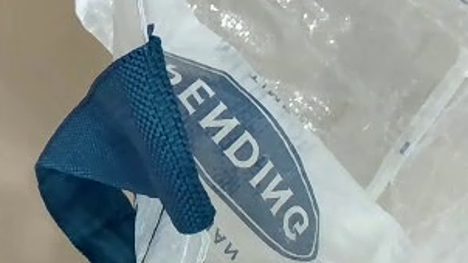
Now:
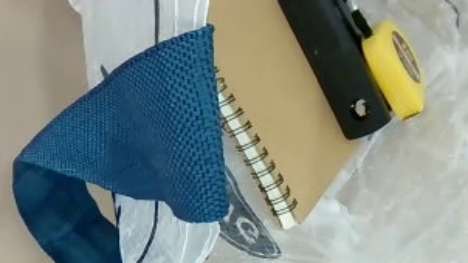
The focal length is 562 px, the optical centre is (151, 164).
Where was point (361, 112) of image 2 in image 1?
moved
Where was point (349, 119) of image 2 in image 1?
moved
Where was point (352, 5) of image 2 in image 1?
moved
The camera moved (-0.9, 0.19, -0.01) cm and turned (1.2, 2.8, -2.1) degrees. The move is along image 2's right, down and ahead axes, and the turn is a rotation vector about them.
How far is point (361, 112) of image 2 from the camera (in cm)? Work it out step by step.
Match in image 1: it moved, so can't triangulate
Depth: about 35.6 cm
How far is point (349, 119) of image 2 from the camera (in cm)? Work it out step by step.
Match in image 1: it moved, so can't triangulate
Depth: about 36.0 cm
